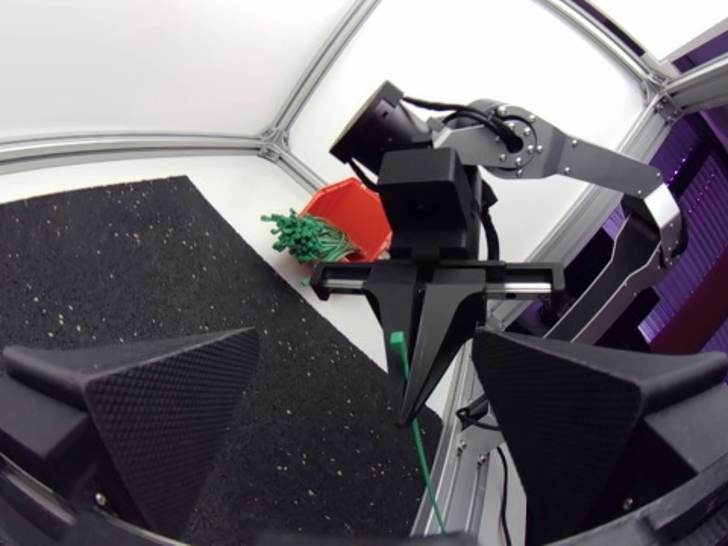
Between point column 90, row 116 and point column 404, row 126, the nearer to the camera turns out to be point column 404, row 126.
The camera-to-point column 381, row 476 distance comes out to 13 in.
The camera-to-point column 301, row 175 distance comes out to 33 in.
